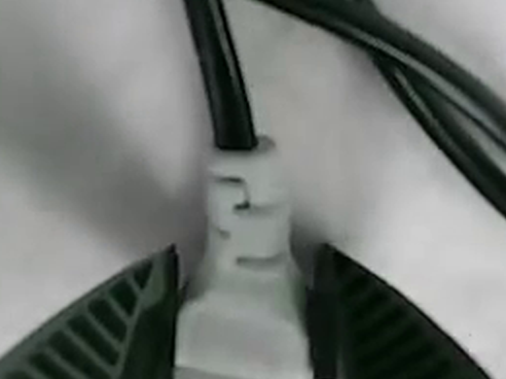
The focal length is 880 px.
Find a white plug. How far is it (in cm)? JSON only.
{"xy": [244, 350], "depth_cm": 12.2}
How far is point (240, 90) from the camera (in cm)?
11.7
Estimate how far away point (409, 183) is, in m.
0.13
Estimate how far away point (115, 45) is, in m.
0.12
